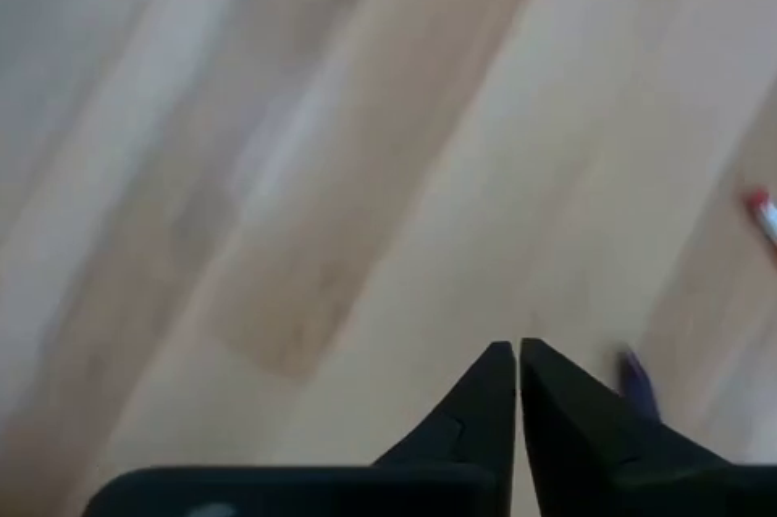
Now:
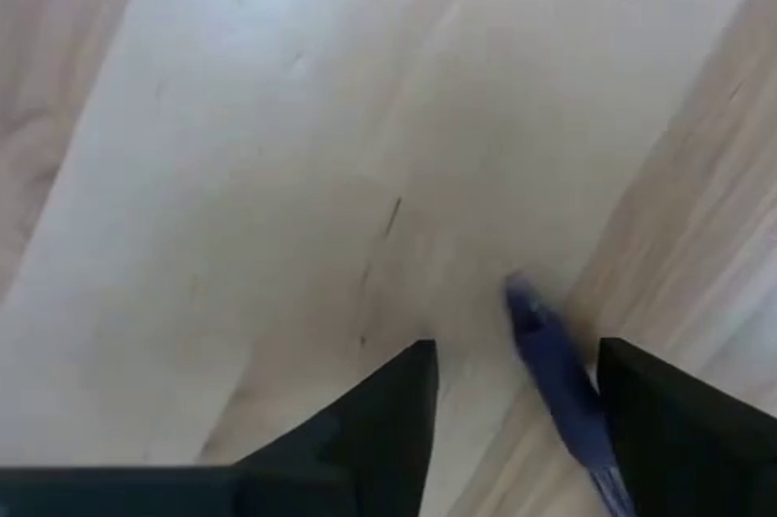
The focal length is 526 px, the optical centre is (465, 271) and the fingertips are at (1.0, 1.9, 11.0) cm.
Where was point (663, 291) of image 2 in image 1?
[677, 368]
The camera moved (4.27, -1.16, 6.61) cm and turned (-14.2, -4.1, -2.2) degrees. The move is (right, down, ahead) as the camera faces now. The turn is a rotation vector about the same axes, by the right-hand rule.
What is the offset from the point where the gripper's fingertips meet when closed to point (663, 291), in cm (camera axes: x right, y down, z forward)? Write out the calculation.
Match in image 1: (677, 368)
Lens distortion: small
Without the rotation = (677, 368) rotated by (14.2, 4.1, 2.2) degrees = (717, 246)
Shift in x = 717 - 663 = 54 px
Pixels from centre = 717 - 465 = 252 px
Depth = (focal length × move right - pixels from centre × move ahead) / shift = (526 × 4.27 - 252 × 6.61) / 54 = (2246.02 - 1665.72) / 54 = 580.3 / 54 = 10.7 cm
Right of the camera = (x - centre x) × depth / focal length = (663 - 465) × 10.7 / 526 = 4.0 cm
Down from the camera = (y - centre y) × depth / focal length = (291 - 271) × 10.7 / 526 = 0.4 cm
From the fingertips = (right, down, depth) - fingertips = (4.0, 0.4, 10.7) - (1.0, 1.9, 11.0) = (3.0, -1.5, -0.3) cm
Would closing now pinch that exact spot? maybe
